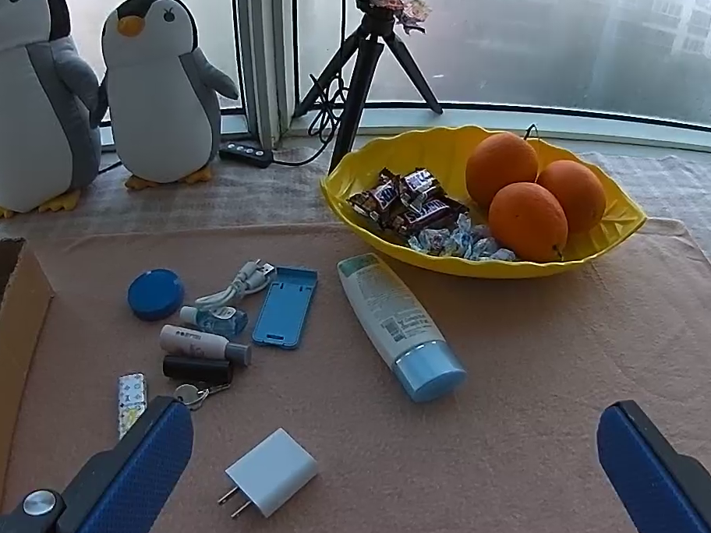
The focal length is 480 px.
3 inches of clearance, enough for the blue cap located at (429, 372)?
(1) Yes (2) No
(1)

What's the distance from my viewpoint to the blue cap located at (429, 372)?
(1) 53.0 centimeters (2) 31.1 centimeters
(2)

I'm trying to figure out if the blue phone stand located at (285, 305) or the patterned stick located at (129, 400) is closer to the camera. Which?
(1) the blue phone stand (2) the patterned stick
(2)

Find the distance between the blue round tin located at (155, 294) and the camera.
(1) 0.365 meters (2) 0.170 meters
(1)

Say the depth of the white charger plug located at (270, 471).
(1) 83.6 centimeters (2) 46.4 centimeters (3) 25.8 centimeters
(3)

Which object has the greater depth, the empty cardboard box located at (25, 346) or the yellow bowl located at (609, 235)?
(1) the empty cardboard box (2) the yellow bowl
(2)

